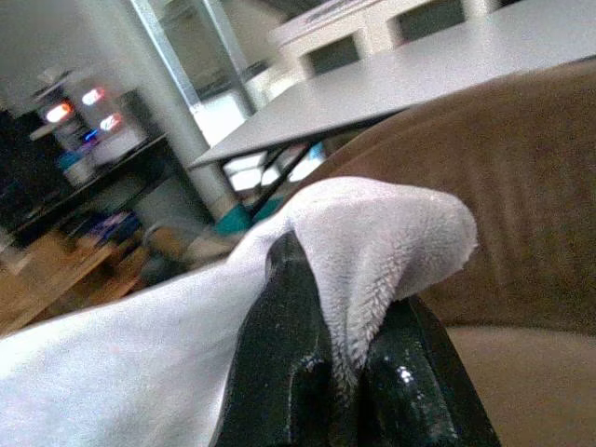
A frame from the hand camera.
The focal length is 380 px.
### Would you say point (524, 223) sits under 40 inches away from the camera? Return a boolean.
True

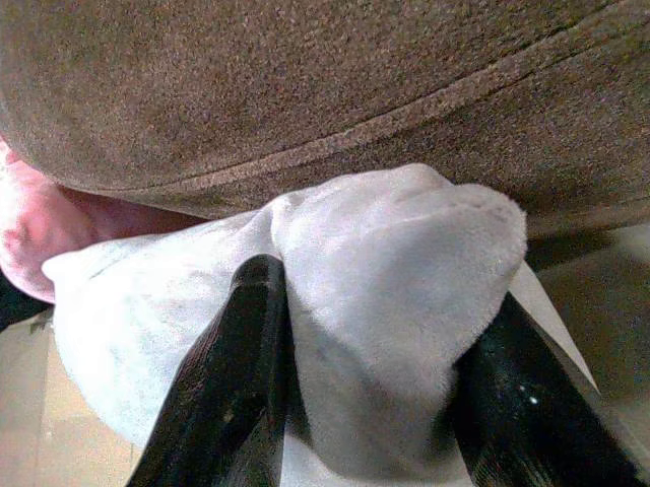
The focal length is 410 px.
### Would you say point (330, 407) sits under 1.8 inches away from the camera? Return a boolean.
False

